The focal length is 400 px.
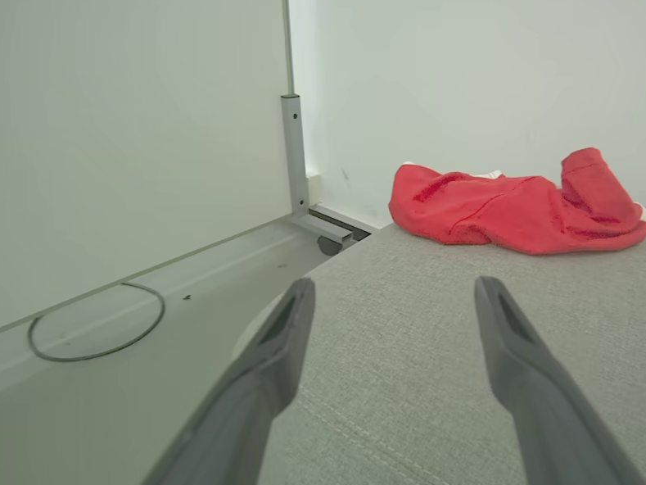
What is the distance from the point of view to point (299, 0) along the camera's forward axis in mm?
949

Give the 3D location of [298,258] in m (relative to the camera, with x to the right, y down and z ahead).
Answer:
(-0.062, 0.045, 1.078)

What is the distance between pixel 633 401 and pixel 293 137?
3.048 ft

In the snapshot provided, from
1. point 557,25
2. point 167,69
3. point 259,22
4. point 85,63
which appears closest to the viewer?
point 557,25

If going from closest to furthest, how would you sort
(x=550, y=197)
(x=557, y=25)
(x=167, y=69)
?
(x=550, y=197)
(x=557, y=25)
(x=167, y=69)

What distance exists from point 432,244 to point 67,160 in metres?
0.653

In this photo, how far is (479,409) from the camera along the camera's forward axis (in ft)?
0.730

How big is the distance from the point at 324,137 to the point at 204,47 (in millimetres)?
340

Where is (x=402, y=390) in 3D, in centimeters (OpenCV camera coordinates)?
(5.2, 9.7, 24.7)

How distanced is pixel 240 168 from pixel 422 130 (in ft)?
1.385

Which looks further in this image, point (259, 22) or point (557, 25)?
point (259, 22)

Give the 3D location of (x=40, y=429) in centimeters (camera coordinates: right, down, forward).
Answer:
(-41.6, 27.8, 61.6)

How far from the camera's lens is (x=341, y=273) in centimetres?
37.2

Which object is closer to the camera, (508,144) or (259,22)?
(508,144)

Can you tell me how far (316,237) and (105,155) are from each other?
0.545 m

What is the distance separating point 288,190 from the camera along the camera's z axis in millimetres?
1090

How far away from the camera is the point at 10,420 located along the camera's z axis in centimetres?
63.4

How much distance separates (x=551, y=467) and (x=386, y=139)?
3.008ft

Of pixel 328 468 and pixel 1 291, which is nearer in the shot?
pixel 328 468

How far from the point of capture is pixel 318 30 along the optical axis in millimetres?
971

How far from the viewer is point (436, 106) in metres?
0.811

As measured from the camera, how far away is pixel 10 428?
24.46 inches

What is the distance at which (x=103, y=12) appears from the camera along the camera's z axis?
0.714 meters
